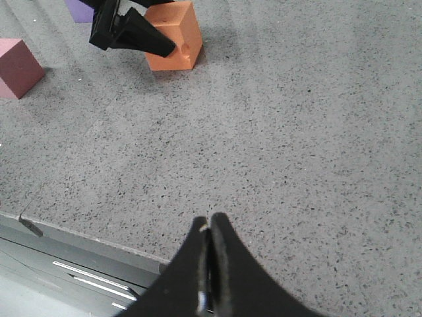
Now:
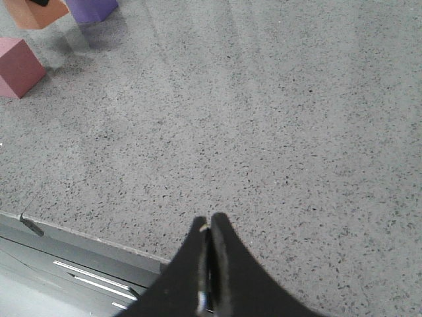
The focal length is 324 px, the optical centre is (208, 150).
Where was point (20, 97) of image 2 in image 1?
[19, 97]
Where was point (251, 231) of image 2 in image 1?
[250, 231]
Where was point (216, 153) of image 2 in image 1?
[215, 153]
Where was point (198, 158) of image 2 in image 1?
[196, 158]
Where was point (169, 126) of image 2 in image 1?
[168, 126]
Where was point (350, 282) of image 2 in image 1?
[348, 282]
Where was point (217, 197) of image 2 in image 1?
[216, 197]
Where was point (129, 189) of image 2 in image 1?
[128, 189]
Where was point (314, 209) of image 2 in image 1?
[312, 209]
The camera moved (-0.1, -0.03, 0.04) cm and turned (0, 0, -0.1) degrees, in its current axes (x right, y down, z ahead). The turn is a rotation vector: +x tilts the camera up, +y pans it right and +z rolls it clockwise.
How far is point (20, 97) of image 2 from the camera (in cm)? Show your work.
Match in image 1: (19, 97)
Lens distortion: small
Corrected for the turn = (19, 97) rotated by (0, 0, 0.1) degrees = (19, 97)
Shift in x = 19 − 20 = -1 px, too small to triangulate
Estimated depth ≈ 46.6 cm
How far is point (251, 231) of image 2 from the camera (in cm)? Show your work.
Match in image 1: (250, 231)
Lens distortion: small
Corrected for the turn = (250, 231) rotated by (0, 0, 0.1) degrees = (250, 231)
Shift in x = 250 − 251 = -1 px, too small to triangulate
Estimated depth ≈ 25.9 cm
